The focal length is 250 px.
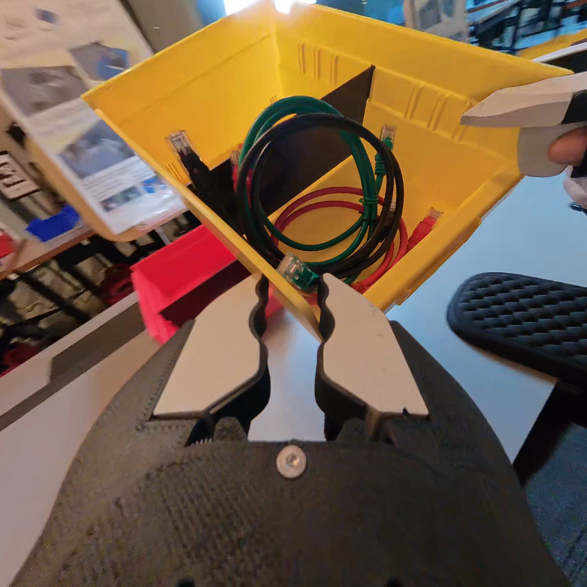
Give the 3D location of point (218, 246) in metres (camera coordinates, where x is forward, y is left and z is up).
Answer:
(0.603, 0.183, 0.116)

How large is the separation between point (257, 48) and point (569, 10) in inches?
252.88

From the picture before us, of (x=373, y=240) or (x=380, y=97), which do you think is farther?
(x=380, y=97)

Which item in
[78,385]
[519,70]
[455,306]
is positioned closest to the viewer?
[519,70]

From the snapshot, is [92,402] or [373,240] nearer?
[373,240]

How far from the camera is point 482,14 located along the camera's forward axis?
9.823 ft

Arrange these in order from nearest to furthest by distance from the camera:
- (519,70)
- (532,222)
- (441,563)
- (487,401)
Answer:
(441,563) → (519,70) → (487,401) → (532,222)

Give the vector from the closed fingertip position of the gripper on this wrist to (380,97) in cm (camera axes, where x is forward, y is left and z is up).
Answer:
(7.9, -7.9, 16.9)

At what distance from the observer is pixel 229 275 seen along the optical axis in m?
0.458

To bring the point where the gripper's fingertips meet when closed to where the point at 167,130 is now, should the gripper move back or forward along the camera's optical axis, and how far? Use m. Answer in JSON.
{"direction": "forward", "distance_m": 0.116}

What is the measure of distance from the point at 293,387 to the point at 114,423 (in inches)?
11.48

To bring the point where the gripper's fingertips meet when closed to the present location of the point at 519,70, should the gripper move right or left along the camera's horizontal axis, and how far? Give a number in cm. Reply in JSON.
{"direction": "right", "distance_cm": 14.3}

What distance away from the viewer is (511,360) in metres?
0.275

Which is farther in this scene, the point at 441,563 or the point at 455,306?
the point at 455,306

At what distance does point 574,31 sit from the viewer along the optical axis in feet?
5.052

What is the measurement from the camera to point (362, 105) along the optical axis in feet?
0.762

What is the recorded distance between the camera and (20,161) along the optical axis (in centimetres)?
193.1

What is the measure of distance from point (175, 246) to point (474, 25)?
4.495 m

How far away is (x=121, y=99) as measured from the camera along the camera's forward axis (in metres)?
0.227

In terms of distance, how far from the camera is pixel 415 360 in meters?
0.077

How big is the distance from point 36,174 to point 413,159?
116.59 inches

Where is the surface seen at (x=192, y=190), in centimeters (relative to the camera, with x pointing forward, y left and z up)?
(20.7, 8.5, 8.6)

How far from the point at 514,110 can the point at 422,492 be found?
0.210m

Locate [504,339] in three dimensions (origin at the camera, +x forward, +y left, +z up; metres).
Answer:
(0.275, -0.236, -0.051)

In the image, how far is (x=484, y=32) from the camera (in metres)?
3.360

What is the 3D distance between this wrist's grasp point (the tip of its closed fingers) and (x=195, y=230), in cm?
49.4

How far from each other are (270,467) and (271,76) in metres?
0.376
